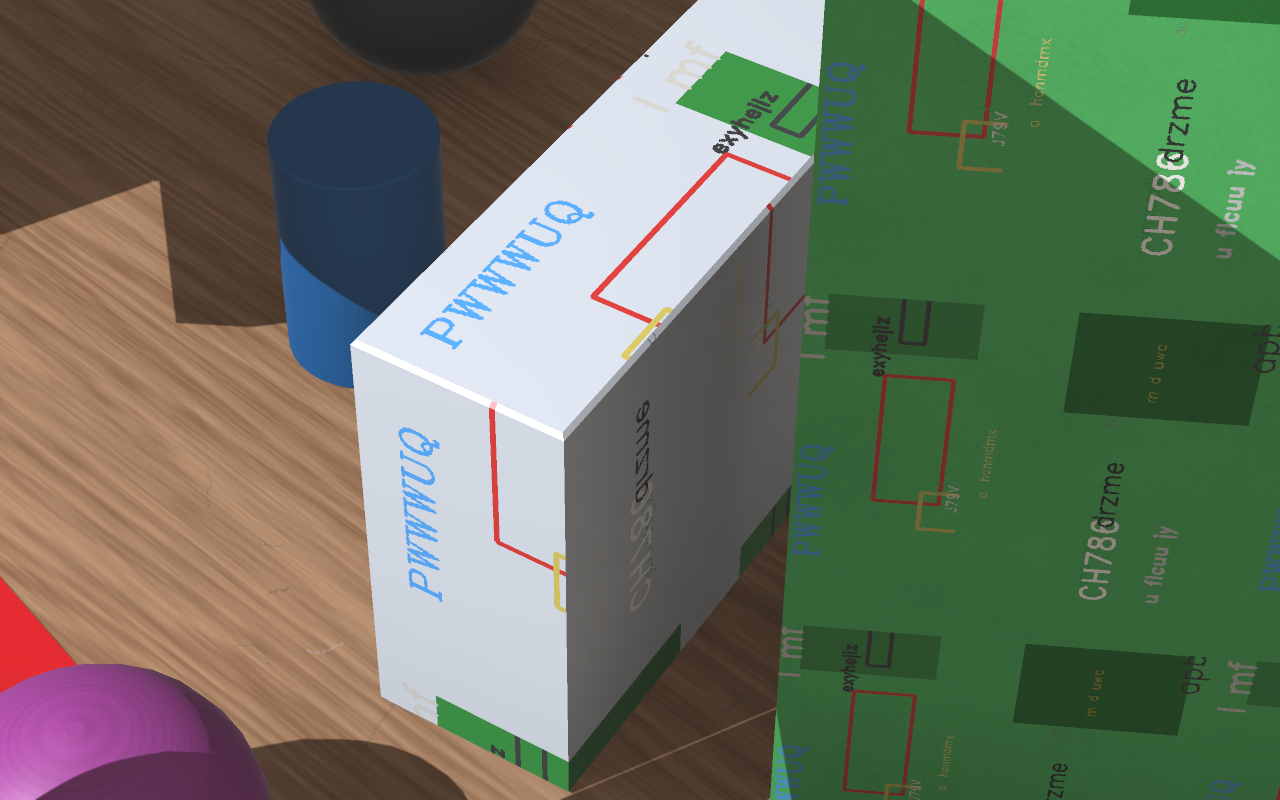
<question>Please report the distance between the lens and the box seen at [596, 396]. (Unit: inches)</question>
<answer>Approx. 17.2 inches.</answer>
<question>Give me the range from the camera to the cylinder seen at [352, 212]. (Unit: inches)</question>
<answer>Approx. 21.0 inches.</answer>
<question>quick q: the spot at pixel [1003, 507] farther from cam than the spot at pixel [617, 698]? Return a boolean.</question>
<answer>False</answer>
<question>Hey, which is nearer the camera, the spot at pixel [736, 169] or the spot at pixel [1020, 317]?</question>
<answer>The spot at pixel [1020, 317].</answer>
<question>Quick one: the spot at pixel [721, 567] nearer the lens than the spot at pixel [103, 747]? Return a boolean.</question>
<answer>False</answer>
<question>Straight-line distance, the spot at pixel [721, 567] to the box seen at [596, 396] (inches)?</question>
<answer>Approx. 3.5 inches.</answer>
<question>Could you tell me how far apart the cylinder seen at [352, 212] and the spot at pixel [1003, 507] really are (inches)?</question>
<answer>Approx. 6.3 inches.</answer>
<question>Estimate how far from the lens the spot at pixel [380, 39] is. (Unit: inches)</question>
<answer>Approx. 24.0 inches.</answer>
